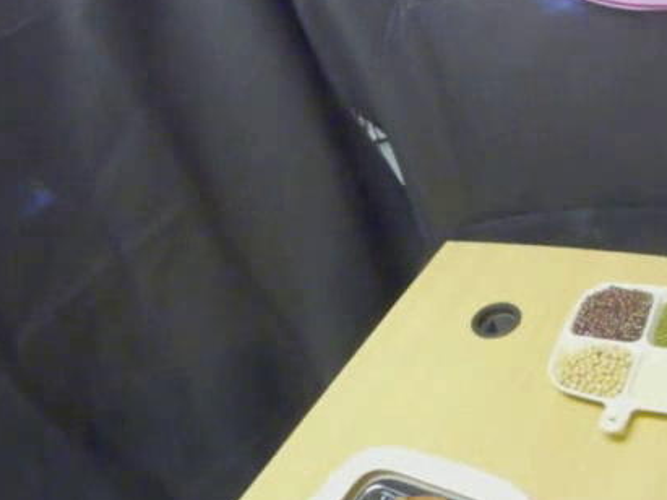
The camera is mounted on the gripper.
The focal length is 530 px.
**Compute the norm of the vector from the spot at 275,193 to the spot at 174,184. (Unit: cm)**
~14.0 centimeters

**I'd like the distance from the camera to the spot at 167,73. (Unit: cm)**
~66.2 centimeters

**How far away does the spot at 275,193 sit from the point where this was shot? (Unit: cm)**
~73.5 centimeters

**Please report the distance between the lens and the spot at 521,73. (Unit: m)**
~0.590 meters

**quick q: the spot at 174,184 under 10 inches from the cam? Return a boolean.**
false

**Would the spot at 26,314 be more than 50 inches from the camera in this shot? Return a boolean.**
false

